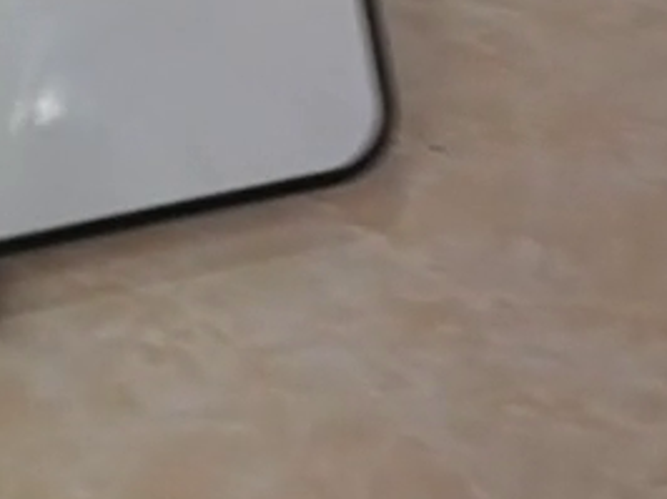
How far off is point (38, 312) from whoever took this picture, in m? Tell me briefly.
Around 0.426m.

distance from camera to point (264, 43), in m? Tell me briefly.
That's 0.420m.

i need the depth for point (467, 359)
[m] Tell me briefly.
0.418m from the camera.

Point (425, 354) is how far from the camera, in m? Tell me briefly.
Maybe 0.418m.

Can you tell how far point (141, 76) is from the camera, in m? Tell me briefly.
It's roughly 0.412m from the lens.

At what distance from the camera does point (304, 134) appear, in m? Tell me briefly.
Roughly 0.427m from the viewpoint.

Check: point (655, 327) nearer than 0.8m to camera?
Yes

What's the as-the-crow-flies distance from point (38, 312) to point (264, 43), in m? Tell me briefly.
roughly 0.117m

